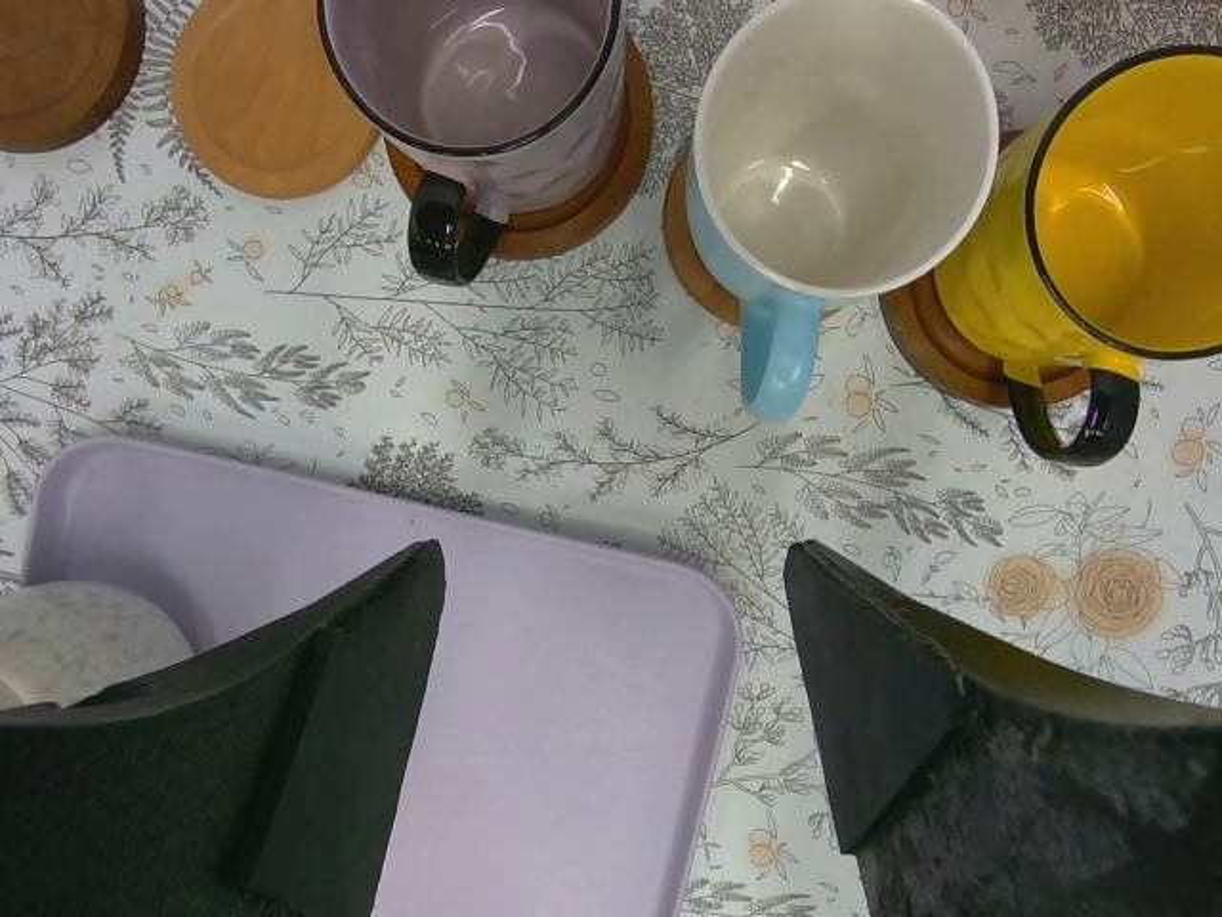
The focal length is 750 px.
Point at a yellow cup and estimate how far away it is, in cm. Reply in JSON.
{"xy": [1089, 266], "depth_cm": 29.0}
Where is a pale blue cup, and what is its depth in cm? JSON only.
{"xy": [842, 163], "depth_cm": 27.8}
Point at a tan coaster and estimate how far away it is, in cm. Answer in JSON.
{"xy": [264, 113], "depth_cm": 30.5}
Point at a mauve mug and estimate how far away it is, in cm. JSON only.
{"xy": [499, 94], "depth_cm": 29.4}
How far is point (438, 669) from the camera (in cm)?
32.5
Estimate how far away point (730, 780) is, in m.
0.33
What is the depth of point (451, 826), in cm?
33.0
